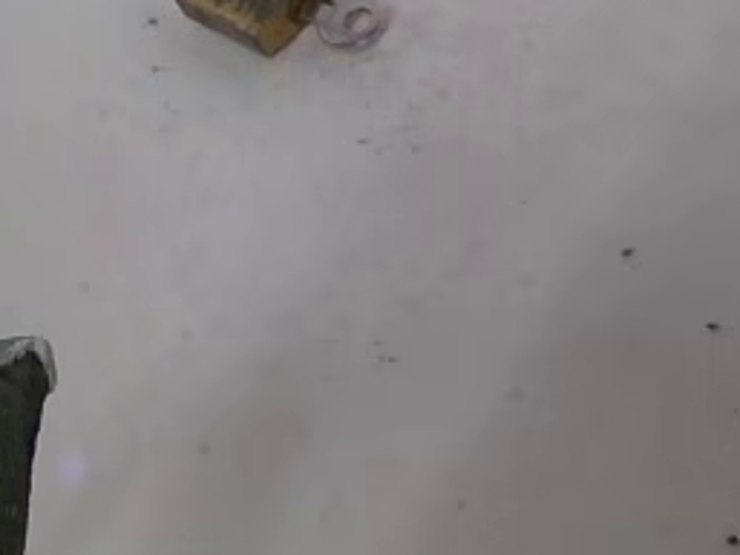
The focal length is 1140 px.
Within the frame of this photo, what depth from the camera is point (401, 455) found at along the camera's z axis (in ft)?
0.512

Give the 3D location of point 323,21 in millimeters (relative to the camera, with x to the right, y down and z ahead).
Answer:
(-8, -46, 206)

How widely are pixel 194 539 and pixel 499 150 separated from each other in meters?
0.075

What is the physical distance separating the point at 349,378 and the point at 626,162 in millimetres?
52

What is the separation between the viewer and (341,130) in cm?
19.2

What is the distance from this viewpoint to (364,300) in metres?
0.173

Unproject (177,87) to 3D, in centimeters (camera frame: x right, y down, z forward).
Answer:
(-3.6, -3.5, 20.9)

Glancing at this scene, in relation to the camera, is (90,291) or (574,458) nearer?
(574,458)

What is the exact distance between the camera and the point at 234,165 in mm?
195

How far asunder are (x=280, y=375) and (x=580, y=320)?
45 mm

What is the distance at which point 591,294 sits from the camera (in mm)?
160

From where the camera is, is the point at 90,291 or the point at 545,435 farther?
the point at 90,291

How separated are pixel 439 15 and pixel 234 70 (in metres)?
0.038

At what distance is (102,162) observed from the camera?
205 mm

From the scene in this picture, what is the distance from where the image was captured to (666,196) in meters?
0.165

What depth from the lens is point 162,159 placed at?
201 millimetres

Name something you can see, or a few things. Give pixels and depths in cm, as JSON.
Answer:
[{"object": "key", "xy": [358, 27], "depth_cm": 20.2}]
